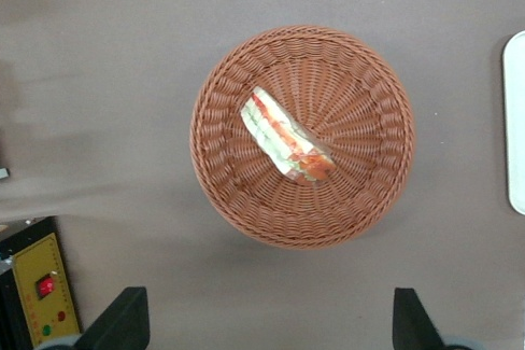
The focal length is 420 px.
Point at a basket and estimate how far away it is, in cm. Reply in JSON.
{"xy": [223, 91], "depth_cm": 55.2}
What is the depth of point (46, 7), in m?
0.566
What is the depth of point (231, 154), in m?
0.589
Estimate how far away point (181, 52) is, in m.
0.578
